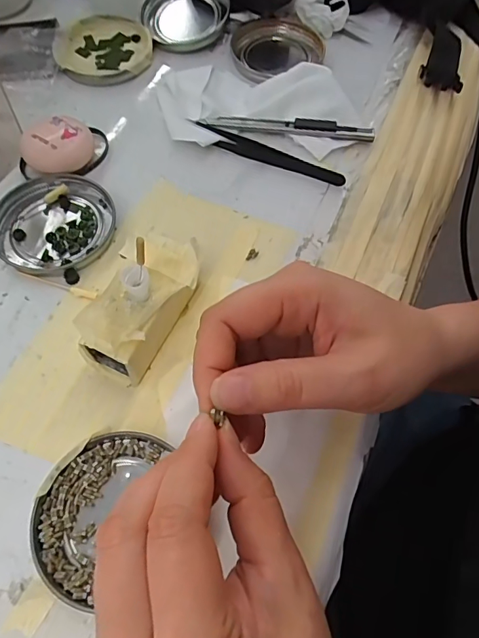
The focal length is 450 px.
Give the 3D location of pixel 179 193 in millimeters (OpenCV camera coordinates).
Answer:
(-43, -90, 328)

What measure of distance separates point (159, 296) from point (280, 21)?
12.27 inches

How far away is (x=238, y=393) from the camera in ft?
0.56

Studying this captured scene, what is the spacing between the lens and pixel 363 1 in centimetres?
43.0

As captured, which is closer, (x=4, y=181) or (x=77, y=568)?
(x=77, y=568)

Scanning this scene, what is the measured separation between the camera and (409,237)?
313 mm

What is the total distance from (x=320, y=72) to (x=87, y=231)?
8.54 inches

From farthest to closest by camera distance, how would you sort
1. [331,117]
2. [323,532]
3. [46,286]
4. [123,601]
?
[331,117], [46,286], [323,532], [123,601]

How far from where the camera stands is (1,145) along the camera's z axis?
33.9 centimetres

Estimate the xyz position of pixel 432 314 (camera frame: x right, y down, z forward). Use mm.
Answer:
(91, -2, 214)

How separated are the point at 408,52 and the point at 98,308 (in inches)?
14.26

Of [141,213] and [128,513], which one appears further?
[141,213]

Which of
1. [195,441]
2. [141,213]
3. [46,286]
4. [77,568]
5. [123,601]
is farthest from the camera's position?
[141,213]

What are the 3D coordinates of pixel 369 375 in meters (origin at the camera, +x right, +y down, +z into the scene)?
(0.051, 0.022, 0.176)

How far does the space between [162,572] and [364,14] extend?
0.48m

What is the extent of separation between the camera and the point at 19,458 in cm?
23.9

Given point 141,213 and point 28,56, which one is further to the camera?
point 28,56

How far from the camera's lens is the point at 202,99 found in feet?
1.19

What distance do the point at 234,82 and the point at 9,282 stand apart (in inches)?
9.47

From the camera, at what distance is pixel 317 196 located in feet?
1.08

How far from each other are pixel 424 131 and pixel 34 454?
34.8 cm

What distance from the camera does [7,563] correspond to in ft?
0.71

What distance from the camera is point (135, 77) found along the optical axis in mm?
381
